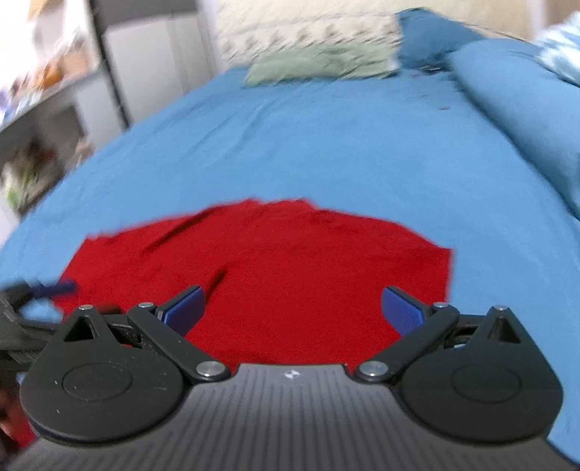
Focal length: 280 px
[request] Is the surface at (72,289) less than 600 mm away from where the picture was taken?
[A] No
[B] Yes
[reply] B
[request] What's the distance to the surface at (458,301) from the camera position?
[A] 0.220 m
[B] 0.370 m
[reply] A
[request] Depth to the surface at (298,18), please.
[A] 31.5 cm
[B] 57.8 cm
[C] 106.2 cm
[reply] C
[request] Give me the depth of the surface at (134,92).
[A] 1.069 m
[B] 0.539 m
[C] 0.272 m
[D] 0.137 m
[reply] A
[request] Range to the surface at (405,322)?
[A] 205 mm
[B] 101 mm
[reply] B
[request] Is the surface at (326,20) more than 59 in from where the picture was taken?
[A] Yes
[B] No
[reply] B
